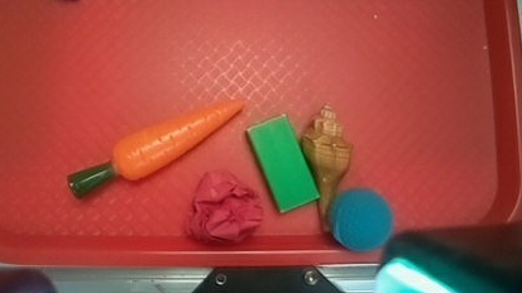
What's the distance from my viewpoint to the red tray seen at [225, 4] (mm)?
Maybe 303 millimeters.
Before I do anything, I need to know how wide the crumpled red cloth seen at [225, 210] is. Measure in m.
Just about 0.046 meters.
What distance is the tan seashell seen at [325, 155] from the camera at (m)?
The camera is 0.280 meters from the tan seashell seen at [325, 155].
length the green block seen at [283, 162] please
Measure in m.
0.062 meters, roughly.
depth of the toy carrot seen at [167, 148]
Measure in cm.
It's 28.0 centimeters away.
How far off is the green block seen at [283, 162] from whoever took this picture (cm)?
I'd estimate 28.5 centimeters.
